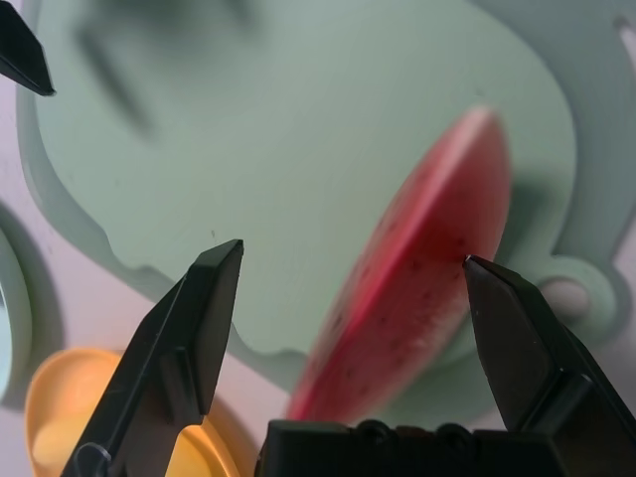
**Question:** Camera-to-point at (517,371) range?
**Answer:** 3.6 inches

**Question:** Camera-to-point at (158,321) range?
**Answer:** 3.4 inches

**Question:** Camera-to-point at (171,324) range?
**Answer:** 3.3 inches

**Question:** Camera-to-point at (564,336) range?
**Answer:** 3.3 inches

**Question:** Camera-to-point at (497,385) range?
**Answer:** 3.9 inches

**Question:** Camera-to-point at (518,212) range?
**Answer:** 6.0 inches

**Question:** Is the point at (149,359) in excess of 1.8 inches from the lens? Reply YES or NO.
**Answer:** YES

